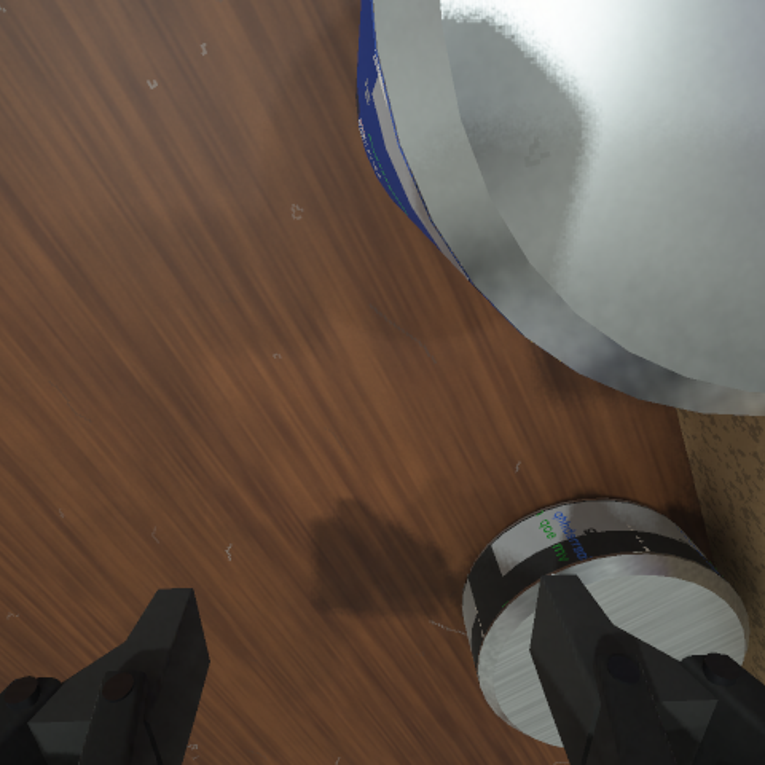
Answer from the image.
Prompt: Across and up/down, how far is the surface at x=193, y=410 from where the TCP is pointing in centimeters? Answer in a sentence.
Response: The alignment correction needed for the surface at x=193, y=410 in the gripper frame is 5.3 cm to the left and 1.1 cm up.

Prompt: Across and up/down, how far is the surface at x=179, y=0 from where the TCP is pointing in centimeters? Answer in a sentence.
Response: The alignment correction needed for the surface at x=179, y=0 in the gripper frame is 4.3 cm to the left and 11.8 cm up.

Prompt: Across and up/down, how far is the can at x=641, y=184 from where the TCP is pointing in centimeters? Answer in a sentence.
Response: The alignment correction needed for the can at x=641, y=184 in the gripper frame is 1.8 cm to the right and 8.7 cm up.

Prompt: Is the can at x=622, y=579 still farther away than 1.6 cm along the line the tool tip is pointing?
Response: Yes.

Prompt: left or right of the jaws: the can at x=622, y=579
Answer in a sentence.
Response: To grasp the can at x=622, y=579, the jaws have to slide right.

